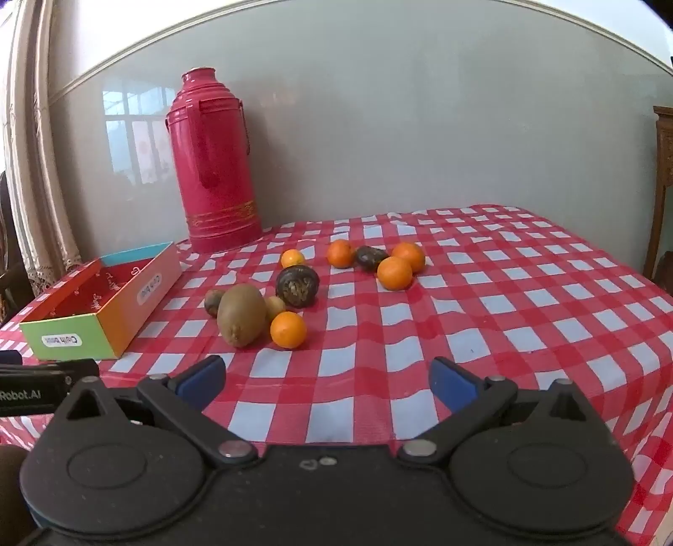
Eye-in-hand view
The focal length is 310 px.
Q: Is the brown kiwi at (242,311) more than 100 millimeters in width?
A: No.
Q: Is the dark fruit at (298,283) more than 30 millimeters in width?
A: Yes.
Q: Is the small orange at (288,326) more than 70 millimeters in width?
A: No.
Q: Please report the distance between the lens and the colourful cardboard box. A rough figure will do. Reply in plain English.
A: It's roughly 288 millimeters from the lens.
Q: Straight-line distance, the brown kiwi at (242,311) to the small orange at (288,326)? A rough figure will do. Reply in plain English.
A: Roughly 43 millimeters.
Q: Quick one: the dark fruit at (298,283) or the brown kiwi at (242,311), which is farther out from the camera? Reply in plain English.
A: The dark fruit, it's more distant.
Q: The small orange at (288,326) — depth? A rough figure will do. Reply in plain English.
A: Somewhere near 264 millimeters.
